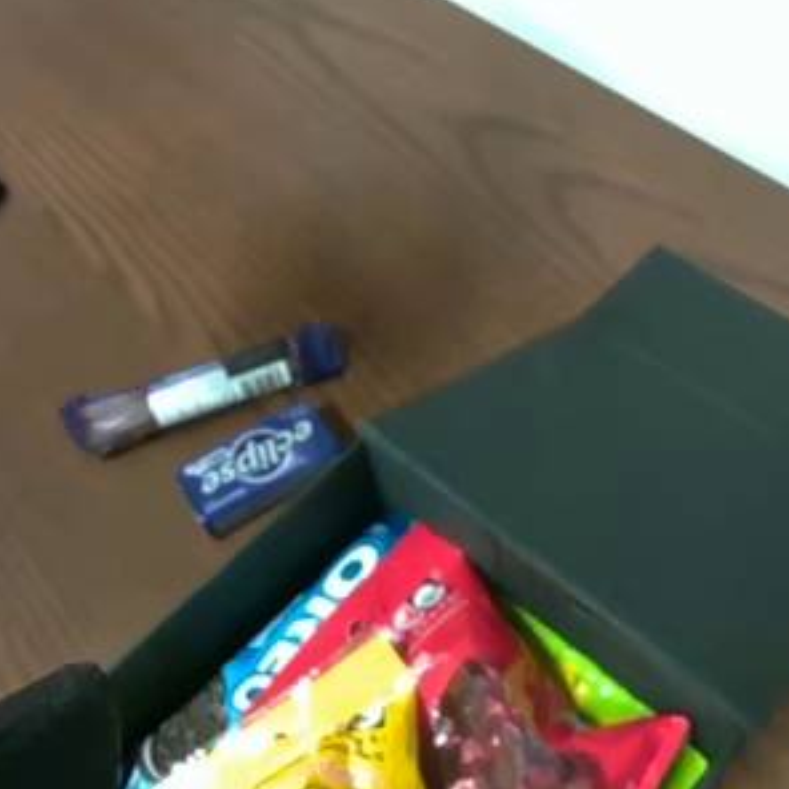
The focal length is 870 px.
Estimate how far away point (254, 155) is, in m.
0.597
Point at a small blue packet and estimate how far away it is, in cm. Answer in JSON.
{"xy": [251, 470], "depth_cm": 43.2}
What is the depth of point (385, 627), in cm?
36.1
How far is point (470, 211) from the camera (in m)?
0.565
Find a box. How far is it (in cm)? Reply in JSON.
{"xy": [659, 470], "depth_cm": 42.1}
